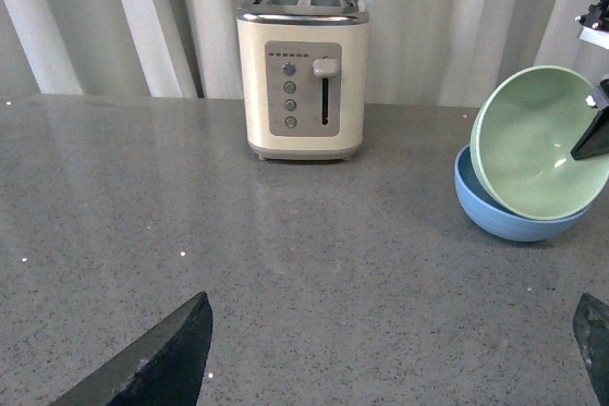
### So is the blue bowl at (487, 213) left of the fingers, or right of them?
right

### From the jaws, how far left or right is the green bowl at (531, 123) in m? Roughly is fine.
right: 0.18

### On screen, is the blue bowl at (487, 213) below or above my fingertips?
above

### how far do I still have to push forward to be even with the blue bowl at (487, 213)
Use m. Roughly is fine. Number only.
0.28

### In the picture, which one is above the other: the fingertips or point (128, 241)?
point (128, 241)

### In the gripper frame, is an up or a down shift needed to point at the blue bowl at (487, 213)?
down

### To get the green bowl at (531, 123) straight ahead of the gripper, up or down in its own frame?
down

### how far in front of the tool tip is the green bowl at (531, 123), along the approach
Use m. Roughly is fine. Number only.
0.35

